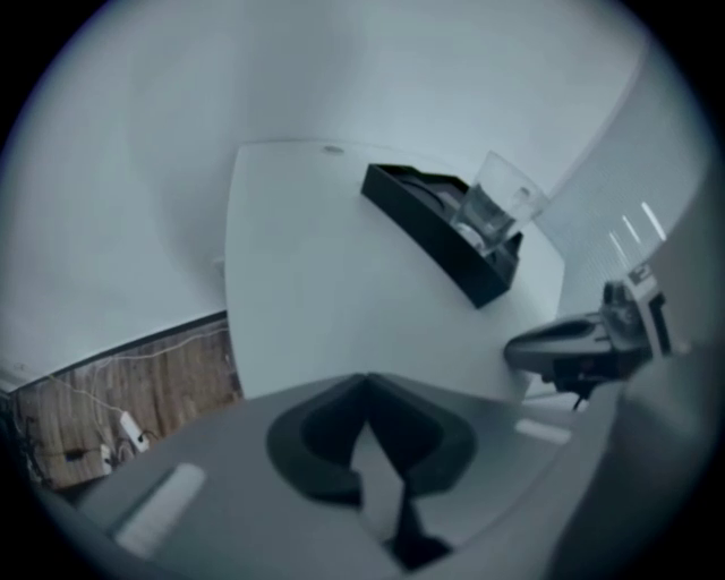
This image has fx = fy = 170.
Determine whether the point at <407, 206> is positioned at a distance of less than 10 inches from the camera. (yes/no) -> yes
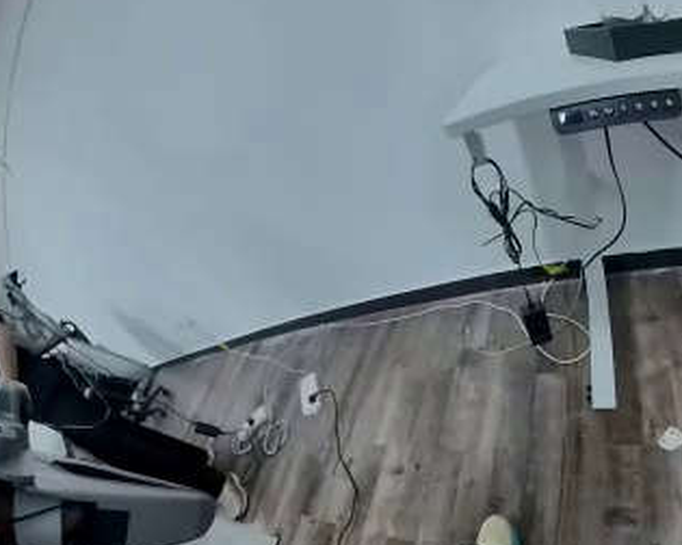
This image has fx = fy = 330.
Determine whether the point at <544, 487> is positioned at a distance of less than 10 inches from the camera. (yes/no) -> no
